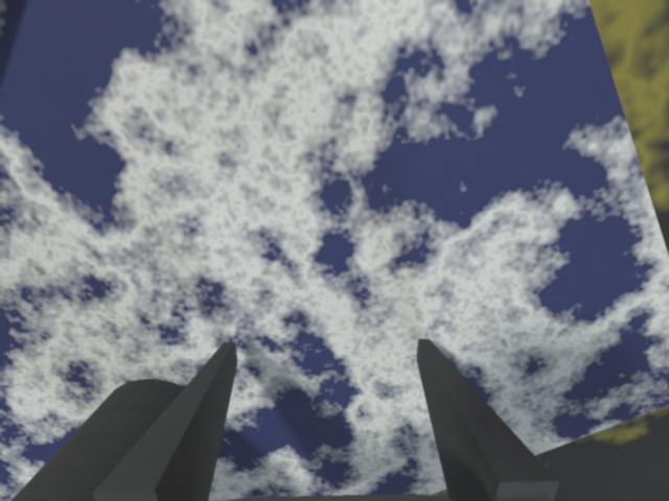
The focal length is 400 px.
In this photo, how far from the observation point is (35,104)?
11.7 cm

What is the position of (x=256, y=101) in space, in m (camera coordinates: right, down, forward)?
(-0.023, -0.043, 0.116)

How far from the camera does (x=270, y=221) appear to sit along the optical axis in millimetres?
132

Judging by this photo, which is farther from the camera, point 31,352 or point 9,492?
point 9,492

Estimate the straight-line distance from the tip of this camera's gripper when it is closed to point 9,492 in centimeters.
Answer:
17.6

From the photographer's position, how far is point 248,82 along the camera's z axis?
0.114m

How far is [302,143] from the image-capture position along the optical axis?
4.76 inches

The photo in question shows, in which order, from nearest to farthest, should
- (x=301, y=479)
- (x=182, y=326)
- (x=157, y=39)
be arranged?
1. (x=157, y=39)
2. (x=182, y=326)
3. (x=301, y=479)

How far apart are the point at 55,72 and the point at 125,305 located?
0.078 meters

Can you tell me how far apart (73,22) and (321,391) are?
0.146 metres

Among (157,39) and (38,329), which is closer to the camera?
(157,39)

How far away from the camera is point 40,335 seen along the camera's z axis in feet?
0.497

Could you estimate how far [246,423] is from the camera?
0.554 ft

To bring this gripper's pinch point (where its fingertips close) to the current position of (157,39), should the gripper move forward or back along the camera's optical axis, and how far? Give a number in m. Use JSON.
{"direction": "back", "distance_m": 0.035}

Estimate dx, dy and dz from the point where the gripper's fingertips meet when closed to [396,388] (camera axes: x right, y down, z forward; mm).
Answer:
(28, 19, 15)

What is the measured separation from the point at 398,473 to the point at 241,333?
0.100m

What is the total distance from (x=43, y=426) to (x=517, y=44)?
228 mm

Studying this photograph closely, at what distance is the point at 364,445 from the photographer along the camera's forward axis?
0.174m

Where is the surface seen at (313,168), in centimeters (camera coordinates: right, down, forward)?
(-0.7, -2.6, 12.4)

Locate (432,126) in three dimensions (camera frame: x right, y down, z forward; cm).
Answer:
(2.9, -3.7, 11.9)

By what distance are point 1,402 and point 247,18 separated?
7.08 inches

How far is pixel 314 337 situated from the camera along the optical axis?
15.0cm

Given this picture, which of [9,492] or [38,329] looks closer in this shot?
[38,329]

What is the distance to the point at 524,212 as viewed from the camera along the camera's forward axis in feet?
0.424

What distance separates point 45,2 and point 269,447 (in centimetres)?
17.4

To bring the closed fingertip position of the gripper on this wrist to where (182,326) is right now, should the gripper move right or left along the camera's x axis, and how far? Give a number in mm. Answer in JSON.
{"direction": "left", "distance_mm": 54}

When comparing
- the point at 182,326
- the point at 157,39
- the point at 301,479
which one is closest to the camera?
the point at 157,39
